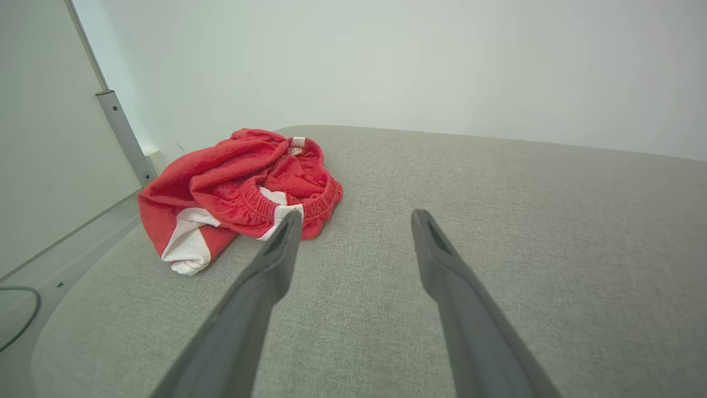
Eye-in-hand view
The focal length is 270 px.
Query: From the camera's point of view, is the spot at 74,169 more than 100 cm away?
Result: no
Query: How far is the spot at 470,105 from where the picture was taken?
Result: 61.1 cm
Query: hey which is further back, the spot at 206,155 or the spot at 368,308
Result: the spot at 206,155
